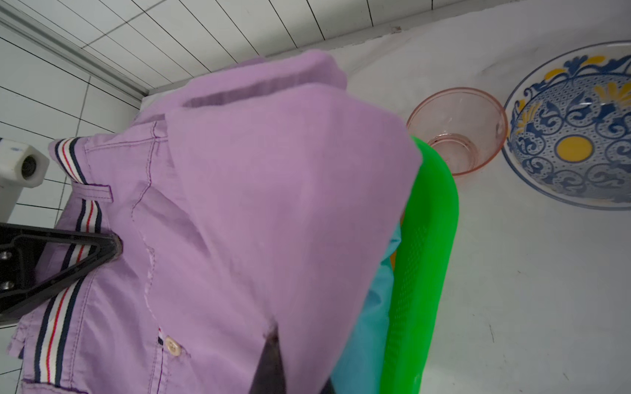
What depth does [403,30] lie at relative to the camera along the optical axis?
35.9cm

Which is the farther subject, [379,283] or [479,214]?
[479,214]

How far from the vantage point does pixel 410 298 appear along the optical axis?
0.198 metres

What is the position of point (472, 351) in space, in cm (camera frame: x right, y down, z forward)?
(14.9, 13.9, 25.0)

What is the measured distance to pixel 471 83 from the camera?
0.305m

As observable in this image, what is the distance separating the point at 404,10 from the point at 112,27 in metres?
0.495

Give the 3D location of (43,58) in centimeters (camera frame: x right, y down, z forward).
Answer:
(-54.1, -25.8, 45.4)

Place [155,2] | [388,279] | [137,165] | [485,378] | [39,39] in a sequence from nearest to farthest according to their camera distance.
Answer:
1. [137,165]
2. [388,279]
3. [485,378]
4. [155,2]
5. [39,39]

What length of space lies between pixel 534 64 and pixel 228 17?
0.404 metres

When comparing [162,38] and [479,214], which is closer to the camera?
[479,214]

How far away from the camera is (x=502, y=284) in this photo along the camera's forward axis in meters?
0.252

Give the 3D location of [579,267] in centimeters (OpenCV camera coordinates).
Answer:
(22.6, 5.7, 23.4)

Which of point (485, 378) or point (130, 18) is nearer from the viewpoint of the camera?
point (485, 378)

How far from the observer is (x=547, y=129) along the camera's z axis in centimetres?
25.4

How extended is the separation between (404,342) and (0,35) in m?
0.760

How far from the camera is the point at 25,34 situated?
0.423 meters

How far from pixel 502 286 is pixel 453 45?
0.263m

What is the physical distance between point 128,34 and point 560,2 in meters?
0.626

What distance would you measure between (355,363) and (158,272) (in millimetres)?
164

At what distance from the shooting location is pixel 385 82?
13.84 inches

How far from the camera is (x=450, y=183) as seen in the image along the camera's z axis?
0.648 feet

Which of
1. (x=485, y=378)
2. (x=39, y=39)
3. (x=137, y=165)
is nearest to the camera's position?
(x=137, y=165)

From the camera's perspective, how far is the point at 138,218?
173 millimetres
